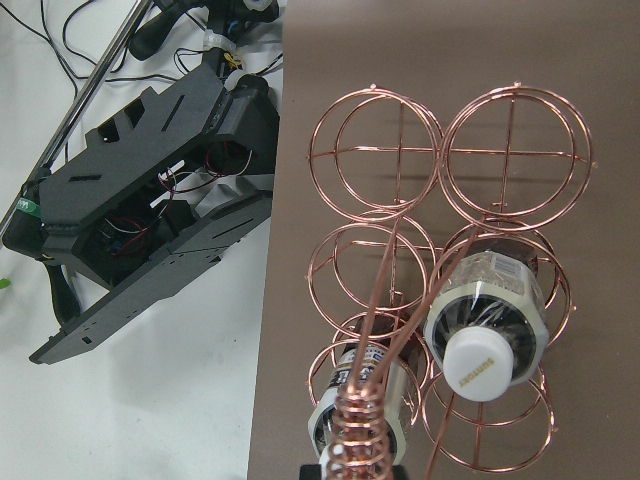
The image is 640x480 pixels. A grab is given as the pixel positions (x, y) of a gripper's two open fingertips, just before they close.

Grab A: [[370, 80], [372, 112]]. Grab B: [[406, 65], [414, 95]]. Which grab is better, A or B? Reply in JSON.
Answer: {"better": "A", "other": "finger_hits_object"}

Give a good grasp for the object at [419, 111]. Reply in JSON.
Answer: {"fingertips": [[361, 84], [366, 112]]}

